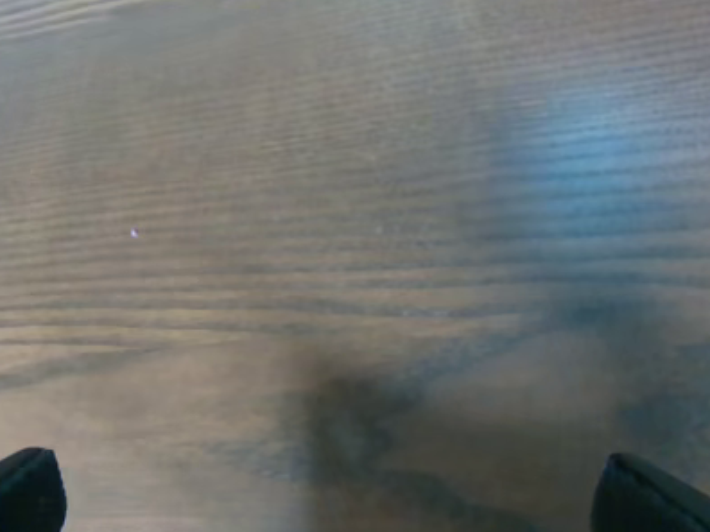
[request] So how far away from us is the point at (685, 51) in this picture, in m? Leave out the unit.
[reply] 0.199
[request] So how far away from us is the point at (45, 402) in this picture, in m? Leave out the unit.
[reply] 0.203
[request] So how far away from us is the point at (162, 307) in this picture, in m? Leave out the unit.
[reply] 0.207
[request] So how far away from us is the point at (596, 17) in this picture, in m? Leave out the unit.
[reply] 0.214
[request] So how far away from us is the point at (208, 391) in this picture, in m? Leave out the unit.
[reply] 0.189
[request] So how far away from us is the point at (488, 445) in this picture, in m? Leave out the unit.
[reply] 0.162
